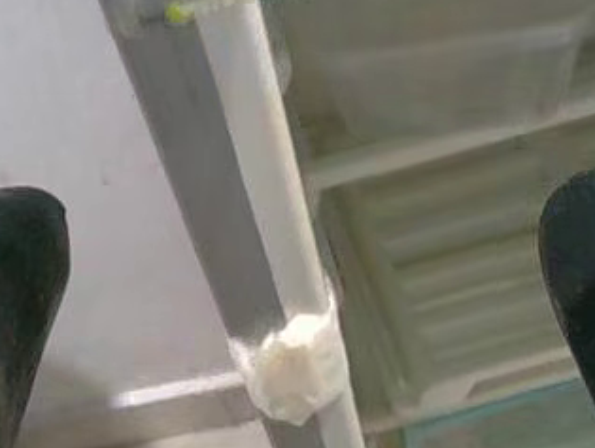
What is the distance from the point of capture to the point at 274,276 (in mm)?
211

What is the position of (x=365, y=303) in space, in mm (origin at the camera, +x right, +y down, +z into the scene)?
(39, 46, 454)

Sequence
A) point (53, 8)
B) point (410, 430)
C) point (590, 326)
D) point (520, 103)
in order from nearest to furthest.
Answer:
point (590, 326) < point (520, 103) < point (410, 430) < point (53, 8)

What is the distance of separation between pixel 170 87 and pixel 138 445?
0.883 metres

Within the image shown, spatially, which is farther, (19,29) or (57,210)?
(19,29)

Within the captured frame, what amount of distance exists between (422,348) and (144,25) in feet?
1.015

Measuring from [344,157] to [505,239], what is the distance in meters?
0.188

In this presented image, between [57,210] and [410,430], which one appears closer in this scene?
[57,210]

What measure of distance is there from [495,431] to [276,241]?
11.64 inches

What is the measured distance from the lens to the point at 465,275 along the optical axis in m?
0.454

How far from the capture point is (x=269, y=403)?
0.799ft

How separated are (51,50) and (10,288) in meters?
0.590

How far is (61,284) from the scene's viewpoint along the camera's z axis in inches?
3.99

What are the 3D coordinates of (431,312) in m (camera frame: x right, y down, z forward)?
(0.075, 0.050, 0.440)

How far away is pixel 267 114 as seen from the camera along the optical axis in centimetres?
17.8

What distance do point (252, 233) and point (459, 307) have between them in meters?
0.265

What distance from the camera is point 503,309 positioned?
0.433 m

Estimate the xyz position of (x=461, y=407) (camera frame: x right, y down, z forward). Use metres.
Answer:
(0.087, 0.098, 0.418)

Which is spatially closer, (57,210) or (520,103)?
(57,210)

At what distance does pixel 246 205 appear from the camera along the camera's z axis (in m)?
0.192

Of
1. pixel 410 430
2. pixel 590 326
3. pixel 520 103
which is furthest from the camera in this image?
pixel 410 430

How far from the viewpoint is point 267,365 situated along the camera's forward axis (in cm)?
23.2

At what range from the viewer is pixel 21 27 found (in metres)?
0.607
